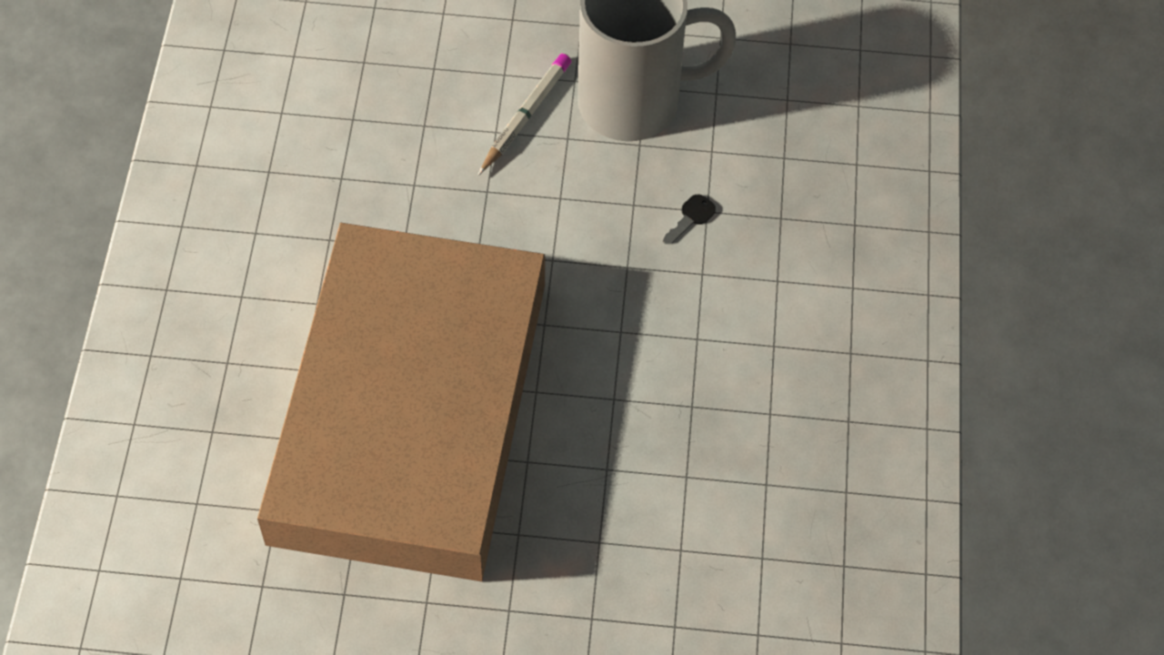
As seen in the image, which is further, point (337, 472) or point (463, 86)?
point (463, 86)

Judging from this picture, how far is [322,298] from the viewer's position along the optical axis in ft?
4.013

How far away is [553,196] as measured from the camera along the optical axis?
1.315 meters

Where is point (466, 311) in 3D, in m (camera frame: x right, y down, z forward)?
(-0.072, -0.010, 1.220)

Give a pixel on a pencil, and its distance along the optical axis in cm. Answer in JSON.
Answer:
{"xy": [526, 110], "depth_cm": 133.9}

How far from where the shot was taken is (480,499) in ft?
3.789

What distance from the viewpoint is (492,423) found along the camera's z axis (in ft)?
3.874

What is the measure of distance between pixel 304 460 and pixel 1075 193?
1.315 m

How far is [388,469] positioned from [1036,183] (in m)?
1.275

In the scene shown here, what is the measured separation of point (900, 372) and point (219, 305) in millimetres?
445

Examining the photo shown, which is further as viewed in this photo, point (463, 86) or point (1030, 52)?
point (1030, 52)

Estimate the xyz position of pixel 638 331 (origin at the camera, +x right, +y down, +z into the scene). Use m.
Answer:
(0.037, 0.003, 1.263)

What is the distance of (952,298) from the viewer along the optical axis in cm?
127.9

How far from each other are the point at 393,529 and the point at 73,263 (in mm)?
1130

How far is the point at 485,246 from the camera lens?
1.245m

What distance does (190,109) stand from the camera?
53.00 inches

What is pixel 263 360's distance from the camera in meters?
1.247

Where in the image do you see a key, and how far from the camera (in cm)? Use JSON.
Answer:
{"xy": [691, 216], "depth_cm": 130.5}

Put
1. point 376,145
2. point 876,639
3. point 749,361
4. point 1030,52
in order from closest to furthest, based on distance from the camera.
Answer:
point 876,639 → point 749,361 → point 376,145 → point 1030,52
